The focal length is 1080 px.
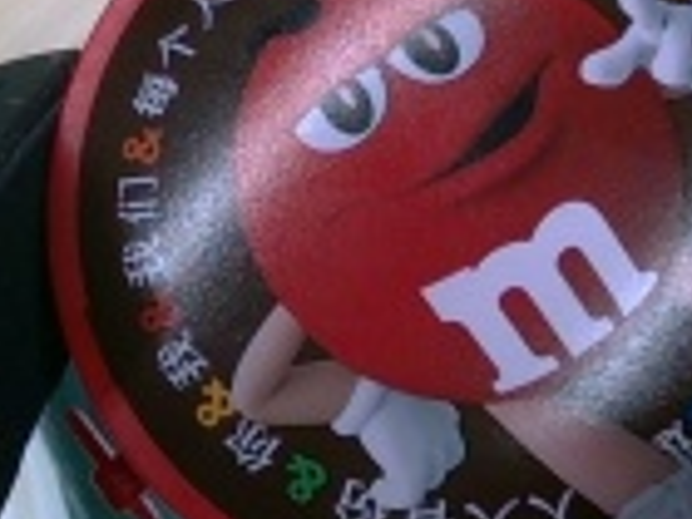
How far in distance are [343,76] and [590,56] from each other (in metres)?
0.020

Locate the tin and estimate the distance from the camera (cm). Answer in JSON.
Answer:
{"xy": [462, 210], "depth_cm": 8.4}

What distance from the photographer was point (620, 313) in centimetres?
8.4

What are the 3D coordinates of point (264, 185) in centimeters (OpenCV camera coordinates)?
(-0.6, -0.6, 8.4)

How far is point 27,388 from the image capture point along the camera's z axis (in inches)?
3.43

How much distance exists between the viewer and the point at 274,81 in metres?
0.085

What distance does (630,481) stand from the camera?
0.083 meters

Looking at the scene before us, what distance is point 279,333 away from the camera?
84mm

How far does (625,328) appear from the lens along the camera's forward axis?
0.084m

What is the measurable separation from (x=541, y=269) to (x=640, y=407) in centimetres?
1.3

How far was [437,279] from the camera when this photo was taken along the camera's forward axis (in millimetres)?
84

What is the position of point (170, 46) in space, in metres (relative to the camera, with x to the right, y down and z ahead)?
(-0.014, -0.017, 0.086)

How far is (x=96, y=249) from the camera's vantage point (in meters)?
0.086

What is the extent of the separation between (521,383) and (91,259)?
0.035 meters
